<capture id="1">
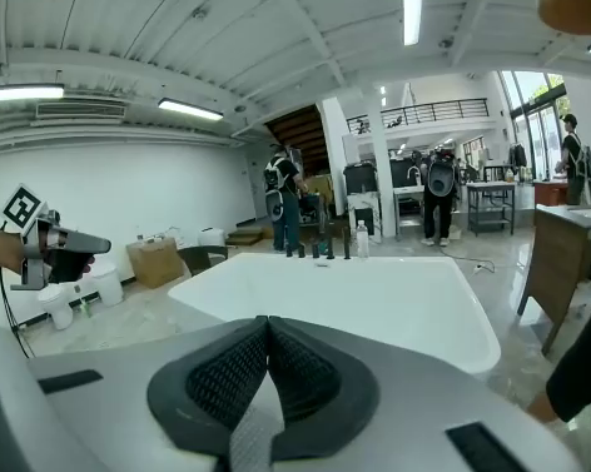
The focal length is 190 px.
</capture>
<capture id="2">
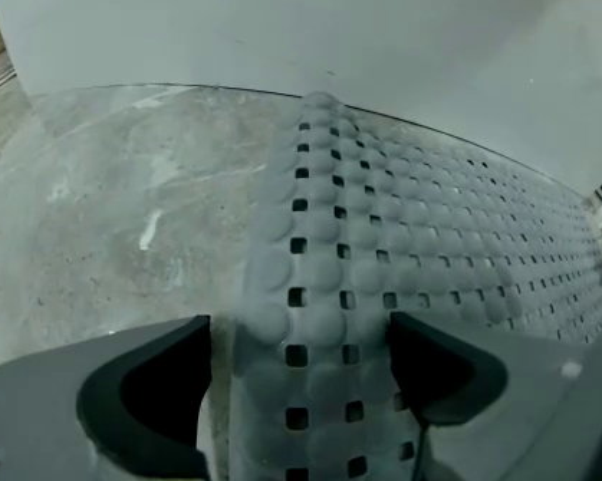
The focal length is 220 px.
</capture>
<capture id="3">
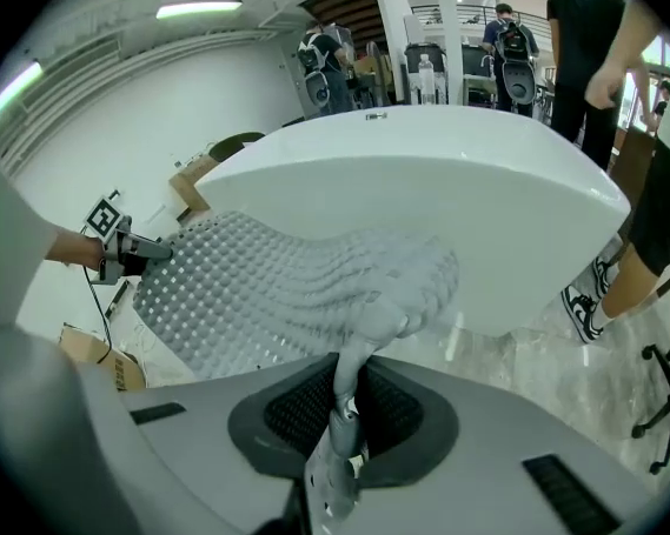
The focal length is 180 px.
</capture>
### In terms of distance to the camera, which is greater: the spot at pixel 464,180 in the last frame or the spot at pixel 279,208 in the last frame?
the spot at pixel 279,208 in the last frame

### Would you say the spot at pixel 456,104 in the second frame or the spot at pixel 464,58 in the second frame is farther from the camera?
the spot at pixel 456,104 in the second frame

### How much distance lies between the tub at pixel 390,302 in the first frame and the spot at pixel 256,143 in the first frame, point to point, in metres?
~4.95m

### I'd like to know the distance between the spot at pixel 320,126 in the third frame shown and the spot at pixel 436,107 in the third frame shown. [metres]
~0.60m

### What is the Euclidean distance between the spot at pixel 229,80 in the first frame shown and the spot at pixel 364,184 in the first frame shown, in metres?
~2.78m

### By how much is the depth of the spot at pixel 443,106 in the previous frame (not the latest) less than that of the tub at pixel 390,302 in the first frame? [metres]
0.66m

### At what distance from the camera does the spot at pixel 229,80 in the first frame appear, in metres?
~2.11m

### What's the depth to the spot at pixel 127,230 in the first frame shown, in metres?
~2.23m

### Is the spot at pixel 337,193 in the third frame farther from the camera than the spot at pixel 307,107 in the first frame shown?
no

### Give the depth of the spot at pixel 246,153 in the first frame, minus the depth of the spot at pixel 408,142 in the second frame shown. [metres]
4.56m

